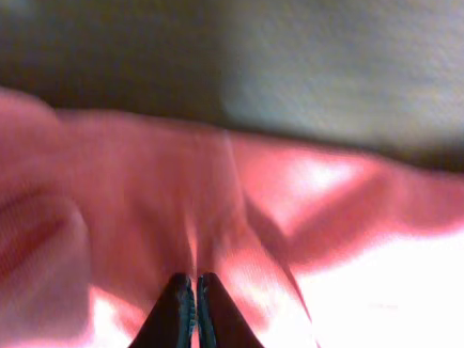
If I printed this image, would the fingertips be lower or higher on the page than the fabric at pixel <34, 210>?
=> In the image, the fingertips appear lower than the fabric at pixel <34, 210>.
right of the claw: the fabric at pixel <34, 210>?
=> nope
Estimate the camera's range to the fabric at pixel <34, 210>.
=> 9.0 cm, roughly.
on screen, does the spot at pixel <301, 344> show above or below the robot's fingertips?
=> In the frame, the spot at pixel <301, 344> is below the robot's fingertips.
